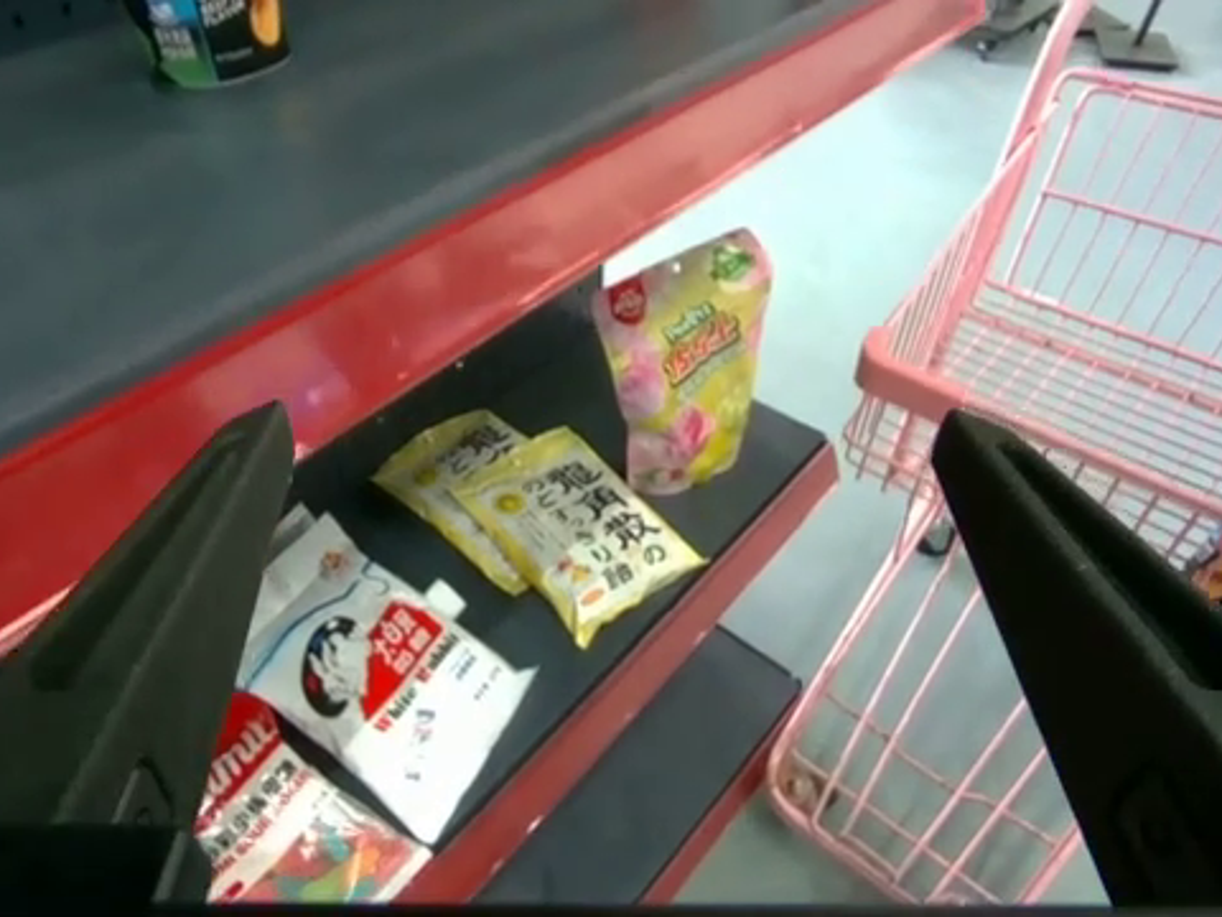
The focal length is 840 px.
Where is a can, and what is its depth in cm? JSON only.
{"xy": [215, 39], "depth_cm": 34.5}
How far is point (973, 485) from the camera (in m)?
0.13
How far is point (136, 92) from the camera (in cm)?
37.1
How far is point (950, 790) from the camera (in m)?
0.96
